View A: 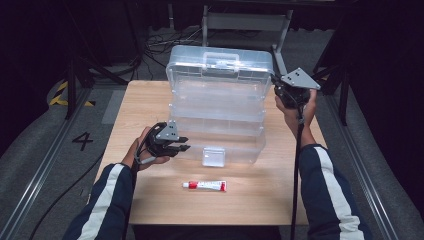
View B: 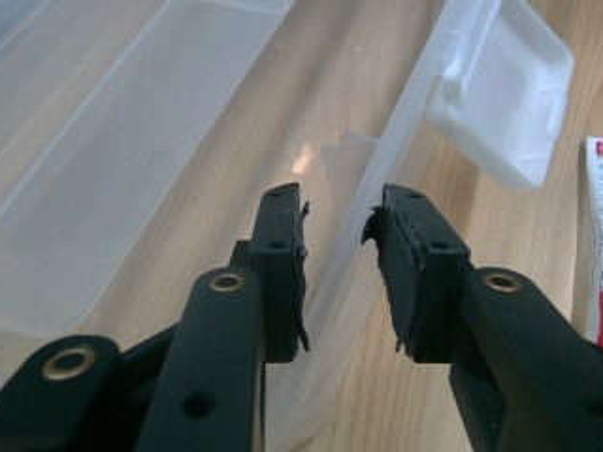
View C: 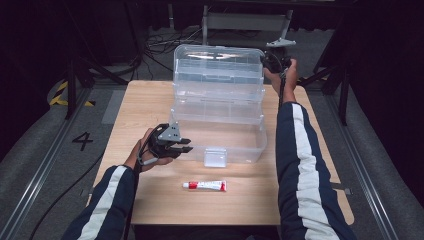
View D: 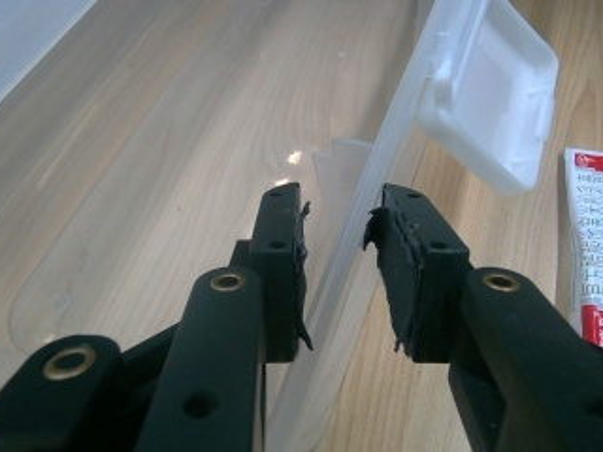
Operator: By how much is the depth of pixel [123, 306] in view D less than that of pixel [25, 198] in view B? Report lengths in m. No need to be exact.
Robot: 0.03 m
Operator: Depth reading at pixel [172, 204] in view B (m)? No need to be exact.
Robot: 0.23 m
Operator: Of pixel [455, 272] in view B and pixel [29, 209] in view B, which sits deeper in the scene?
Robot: Pixel [29, 209] in view B
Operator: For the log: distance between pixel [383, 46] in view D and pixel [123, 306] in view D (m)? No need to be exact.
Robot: 0.22 m
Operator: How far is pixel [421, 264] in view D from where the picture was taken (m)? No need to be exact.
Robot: 0.08 m
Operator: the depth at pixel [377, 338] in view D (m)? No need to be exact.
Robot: 0.18 m
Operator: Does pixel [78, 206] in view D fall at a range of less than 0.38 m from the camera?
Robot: Yes
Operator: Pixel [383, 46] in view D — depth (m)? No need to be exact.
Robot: 0.26 m
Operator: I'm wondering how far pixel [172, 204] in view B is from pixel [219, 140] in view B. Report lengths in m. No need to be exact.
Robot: 0.05 m
